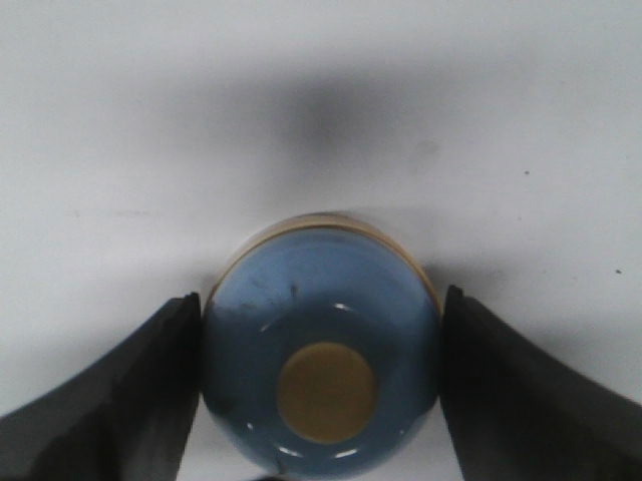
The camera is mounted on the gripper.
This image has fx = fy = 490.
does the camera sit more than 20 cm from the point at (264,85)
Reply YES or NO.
NO
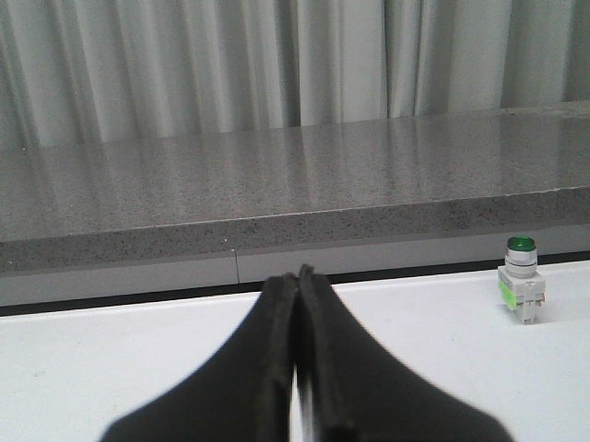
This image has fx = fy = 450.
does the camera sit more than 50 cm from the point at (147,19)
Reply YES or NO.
YES
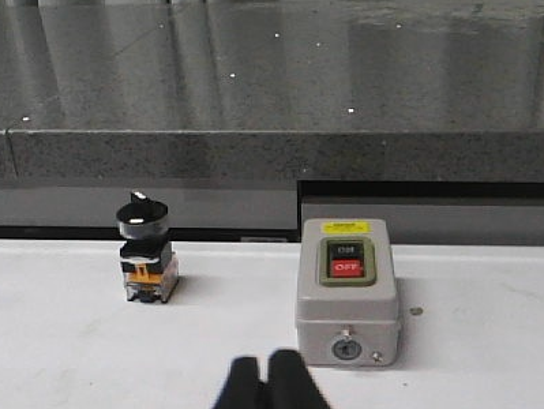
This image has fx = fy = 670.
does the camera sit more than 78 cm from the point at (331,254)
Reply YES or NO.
NO
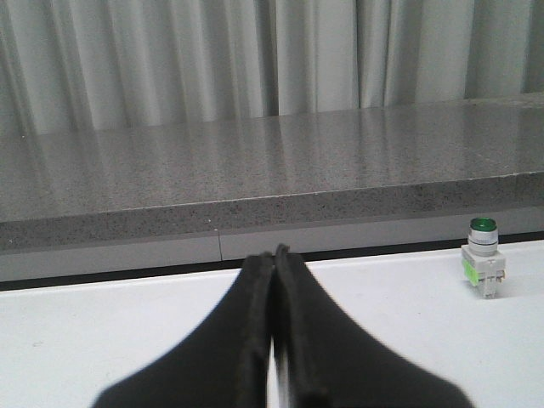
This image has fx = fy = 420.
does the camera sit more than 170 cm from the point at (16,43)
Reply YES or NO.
NO
